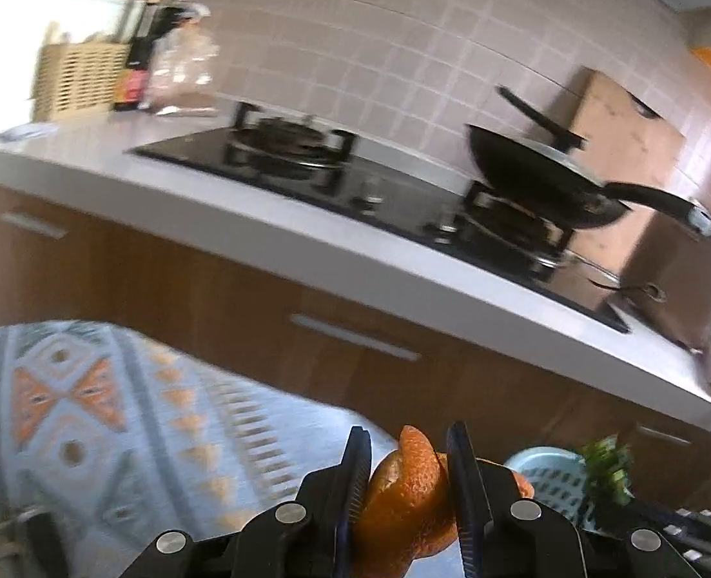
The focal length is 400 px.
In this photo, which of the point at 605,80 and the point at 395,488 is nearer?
the point at 395,488

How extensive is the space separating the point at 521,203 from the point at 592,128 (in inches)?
16.67

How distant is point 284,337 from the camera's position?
43.8 centimetres

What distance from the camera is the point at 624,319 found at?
0.521 metres

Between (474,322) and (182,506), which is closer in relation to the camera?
(182,506)

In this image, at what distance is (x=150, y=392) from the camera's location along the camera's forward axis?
0.882 feet

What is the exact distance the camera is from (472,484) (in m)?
0.080

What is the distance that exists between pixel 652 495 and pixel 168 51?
4.361 ft

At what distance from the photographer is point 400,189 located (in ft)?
2.046

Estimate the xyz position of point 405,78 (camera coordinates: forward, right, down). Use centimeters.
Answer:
(80.1, 9.7, -47.9)

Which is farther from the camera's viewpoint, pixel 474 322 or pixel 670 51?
pixel 670 51

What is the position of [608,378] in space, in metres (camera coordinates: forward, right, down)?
(0.393, 0.300, 0.101)

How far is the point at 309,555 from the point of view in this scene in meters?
0.063

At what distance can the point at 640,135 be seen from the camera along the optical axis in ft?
2.390

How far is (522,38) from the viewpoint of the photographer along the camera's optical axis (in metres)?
0.716

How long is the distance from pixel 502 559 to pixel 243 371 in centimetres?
44.7

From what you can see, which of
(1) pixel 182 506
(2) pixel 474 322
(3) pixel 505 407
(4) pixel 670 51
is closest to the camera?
(1) pixel 182 506

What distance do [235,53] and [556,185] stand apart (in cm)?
78.5

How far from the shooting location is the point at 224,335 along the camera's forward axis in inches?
17.63

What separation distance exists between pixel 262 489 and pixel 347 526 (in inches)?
7.88

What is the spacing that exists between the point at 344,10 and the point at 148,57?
434 millimetres

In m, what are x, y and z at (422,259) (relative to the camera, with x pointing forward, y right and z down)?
(0.408, 0.069, -0.031)

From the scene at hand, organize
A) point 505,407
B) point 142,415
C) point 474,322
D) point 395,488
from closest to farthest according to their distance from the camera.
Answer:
point 395,488, point 142,415, point 474,322, point 505,407
